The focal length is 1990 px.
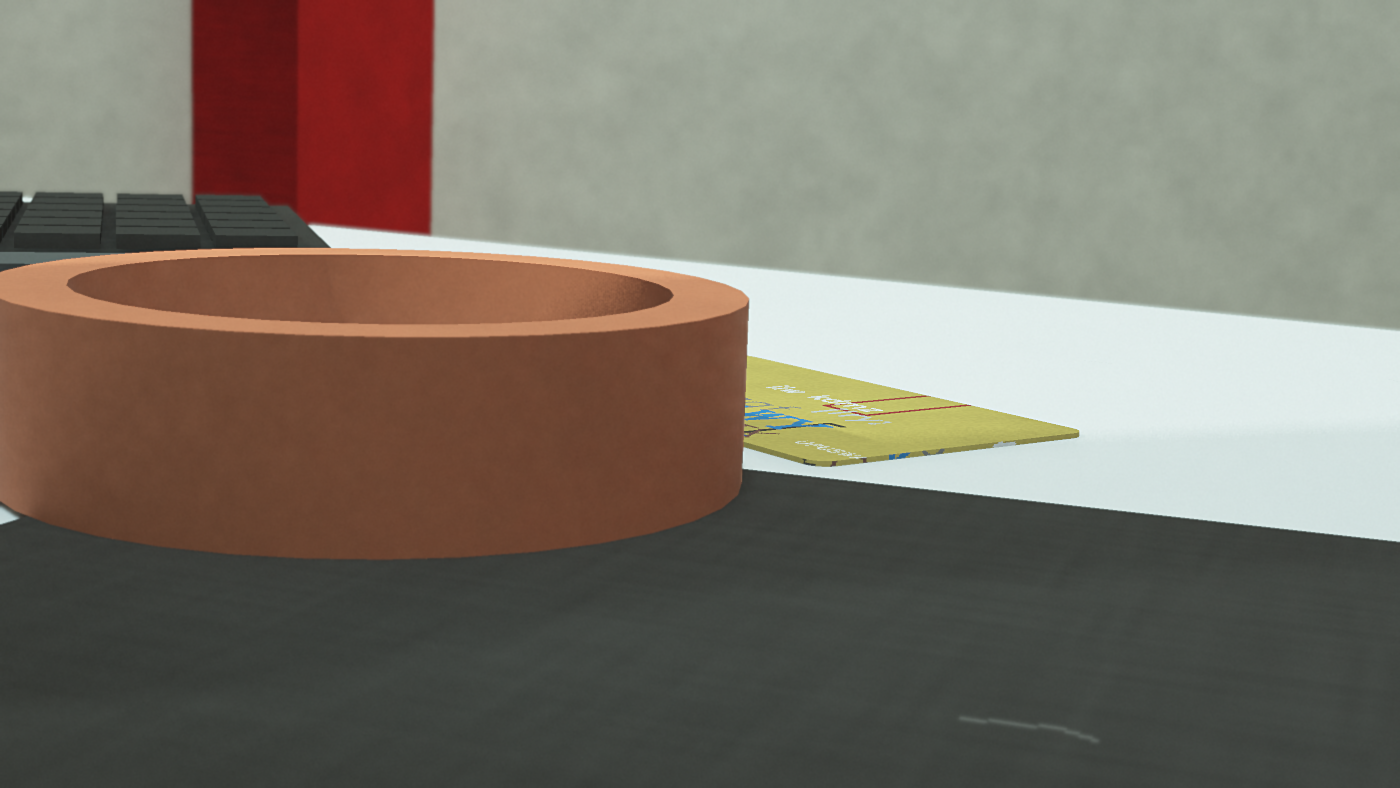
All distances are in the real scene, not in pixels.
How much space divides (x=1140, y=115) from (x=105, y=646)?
2283mm

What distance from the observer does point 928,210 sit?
2355 millimetres

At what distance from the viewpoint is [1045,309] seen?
47.0 centimetres

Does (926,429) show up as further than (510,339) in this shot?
Yes

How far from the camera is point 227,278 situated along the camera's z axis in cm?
28.2

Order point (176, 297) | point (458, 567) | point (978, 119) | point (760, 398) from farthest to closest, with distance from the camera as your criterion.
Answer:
point (978, 119) → point (760, 398) → point (176, 297) → point (458, 567)

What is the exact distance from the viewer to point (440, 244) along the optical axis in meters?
0.573

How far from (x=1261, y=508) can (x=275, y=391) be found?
0.421 ft

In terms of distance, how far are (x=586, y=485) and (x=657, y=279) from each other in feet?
0.193

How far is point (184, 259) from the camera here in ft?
0.908

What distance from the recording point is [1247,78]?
2.364 metres

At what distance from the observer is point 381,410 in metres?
0.210

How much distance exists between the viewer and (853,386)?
13.37 inches

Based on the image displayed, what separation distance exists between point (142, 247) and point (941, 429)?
0.574ft

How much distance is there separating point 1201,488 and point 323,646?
0.445 ft

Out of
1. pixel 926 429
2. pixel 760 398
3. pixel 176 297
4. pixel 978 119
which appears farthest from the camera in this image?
pixel 978 119

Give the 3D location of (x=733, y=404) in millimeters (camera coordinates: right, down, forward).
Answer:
(4, 1, 245)

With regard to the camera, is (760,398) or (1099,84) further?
(1099,84)

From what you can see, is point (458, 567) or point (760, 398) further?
point (760, 398)

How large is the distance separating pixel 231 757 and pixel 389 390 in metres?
0.064

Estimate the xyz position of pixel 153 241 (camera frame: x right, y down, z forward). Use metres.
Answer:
(-0.108, -0.030, 0.392)

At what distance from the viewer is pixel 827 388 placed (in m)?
0.336

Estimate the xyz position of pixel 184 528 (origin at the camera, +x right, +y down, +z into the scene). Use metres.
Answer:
(-0.055, 0.014, 0.213)
